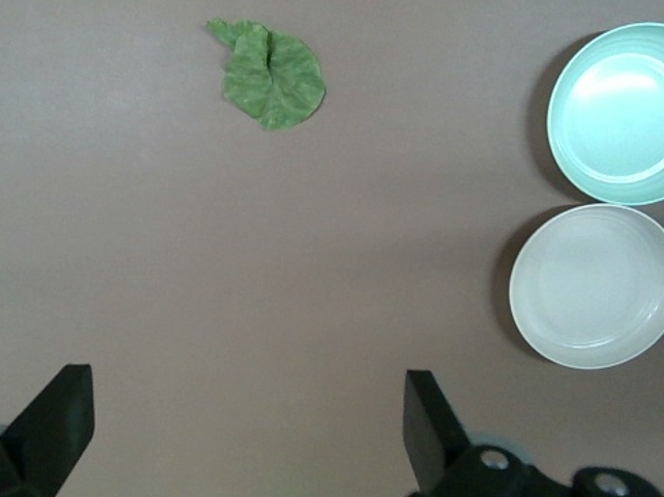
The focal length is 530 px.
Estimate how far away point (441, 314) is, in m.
0.635
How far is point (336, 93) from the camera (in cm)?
60.0
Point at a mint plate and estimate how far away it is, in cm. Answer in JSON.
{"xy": [634, 111], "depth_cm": 59.0}
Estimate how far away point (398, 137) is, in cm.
60.6
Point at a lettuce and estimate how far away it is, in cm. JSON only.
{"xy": [276, 83], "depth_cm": 59.6}
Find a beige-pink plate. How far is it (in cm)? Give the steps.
Position in the image: (596, 287)
Endpoints: (533, 349), (658, 224)
Span in pixels = √((658 - 533)² + (349 - 224)²) = 177 px
Actual span ≈ 19.8 cm
Distance = focal length · actual span / span in pixels = 530 · 19.8 / 177 = 59.3 cm
